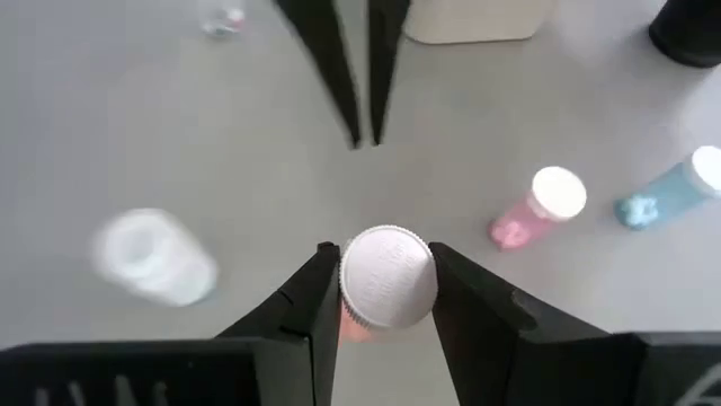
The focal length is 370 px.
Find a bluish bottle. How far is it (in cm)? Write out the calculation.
Location: (687, 186)
Opposite edges: (663, 175), (686, 210)
Span in pixels = √((686 − 663)² + (210 − 175)²) = 42 px
True span ≈ 2.2 cm
Distance from the camera = focal length × true span ÷ span in pixels = 370 × 2.2 ÷ 42 = 19.4 cm
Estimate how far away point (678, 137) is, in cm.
27.2
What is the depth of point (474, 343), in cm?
7.3
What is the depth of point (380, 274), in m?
0.086
